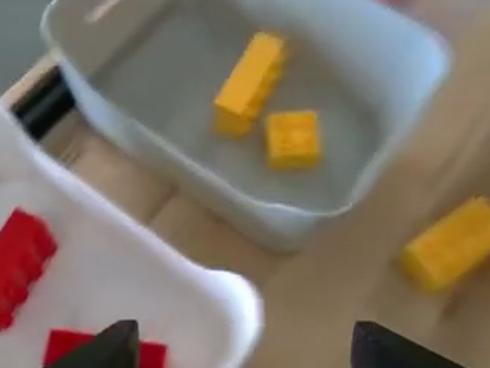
In image coordinates where x increases rightward, what sign, positive or negative, does the horizontal displacement from the yellow block at x=247, y=88 to the yellow brick at x=472, y=232 have?
A. negative
B. positive
-> B.
If this photo were rotated 180 degrees, would the yellow brick at x=472, y=232 end up left of centre?
A. no
B. yes
-> B.
